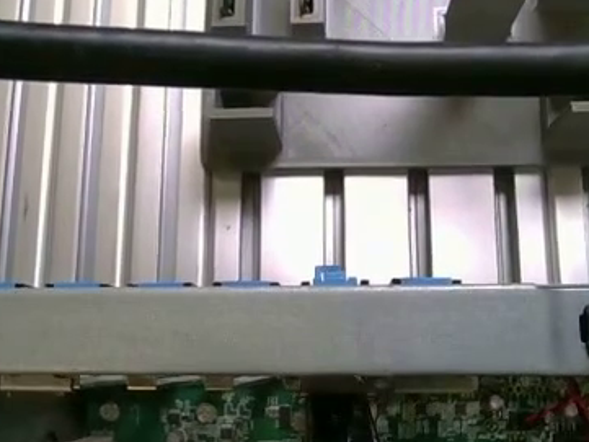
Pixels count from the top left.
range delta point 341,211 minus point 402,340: 0.183 meters
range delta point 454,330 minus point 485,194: -0.181 meters
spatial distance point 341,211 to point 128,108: 0.117 meters
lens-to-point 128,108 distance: 0.317 meters
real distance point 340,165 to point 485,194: 0.069 meters
